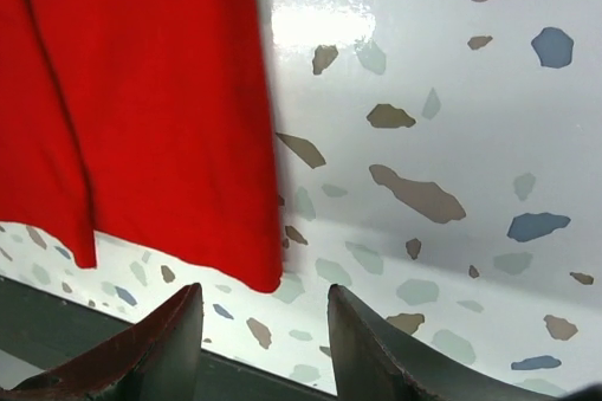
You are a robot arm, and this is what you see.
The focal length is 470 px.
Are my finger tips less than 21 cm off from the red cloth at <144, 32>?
Yep.
